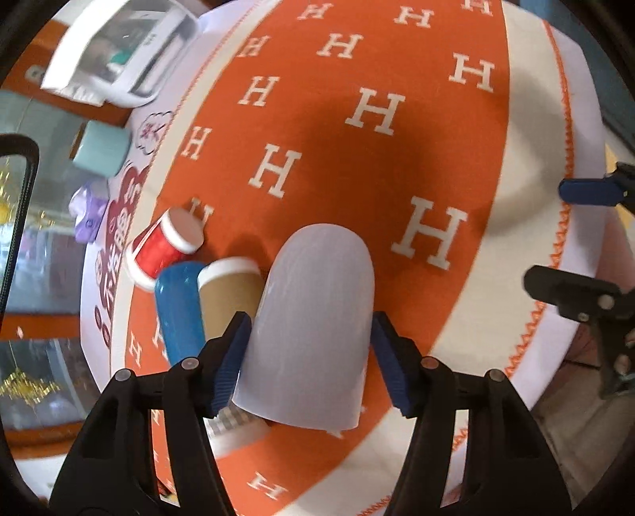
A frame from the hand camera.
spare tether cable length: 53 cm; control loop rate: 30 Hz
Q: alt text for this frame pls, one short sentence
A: A black gripper reaches toward a frosted white cup among other cups on an orange and white patterned tablecloth.
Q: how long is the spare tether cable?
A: 53 cm
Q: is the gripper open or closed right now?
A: Open, jaws apart
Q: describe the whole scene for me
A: A wide-angle view looks down on a table covered with an orange and cream cloth printed with white letter H's. A frosted white cup sits between the jaws of a black gripper, with red, blue and brown cups lying next to it. A white container with a clear window, a teal cylindrical object and a small purple item are near the upper left edge, and part of another black gripper shows at the right.
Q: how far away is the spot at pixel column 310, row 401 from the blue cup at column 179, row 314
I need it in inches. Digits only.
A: 6.4
